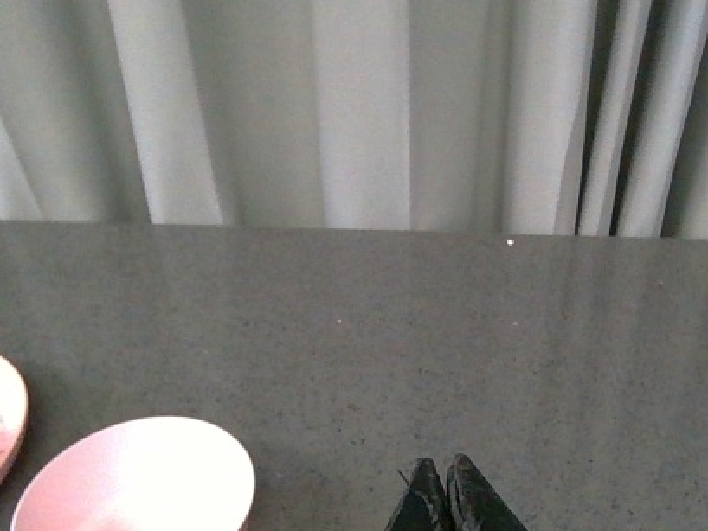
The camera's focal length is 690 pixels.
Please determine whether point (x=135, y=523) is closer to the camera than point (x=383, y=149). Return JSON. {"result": true}
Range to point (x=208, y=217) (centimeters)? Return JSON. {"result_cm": 75.6}
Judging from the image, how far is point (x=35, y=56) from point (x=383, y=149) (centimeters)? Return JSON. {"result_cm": 34.3}
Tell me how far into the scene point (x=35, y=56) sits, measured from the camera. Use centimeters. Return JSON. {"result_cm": 68.6}
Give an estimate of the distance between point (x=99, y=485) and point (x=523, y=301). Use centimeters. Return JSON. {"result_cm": 37.3}
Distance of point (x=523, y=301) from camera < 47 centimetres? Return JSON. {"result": false}
